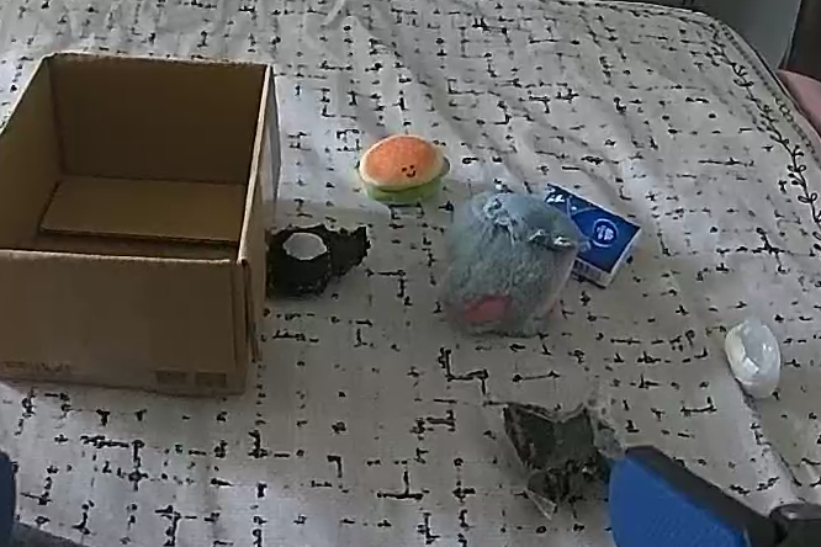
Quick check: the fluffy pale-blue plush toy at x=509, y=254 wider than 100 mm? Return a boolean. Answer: False
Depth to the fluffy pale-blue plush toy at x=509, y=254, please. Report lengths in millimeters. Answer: Approx. 495 mm
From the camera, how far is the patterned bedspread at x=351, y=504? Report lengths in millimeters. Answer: Approx. 441 mm
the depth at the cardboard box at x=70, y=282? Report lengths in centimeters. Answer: Approx. 41.8 cm
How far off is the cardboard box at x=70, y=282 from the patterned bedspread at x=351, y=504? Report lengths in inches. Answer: Approx. 6.9 in
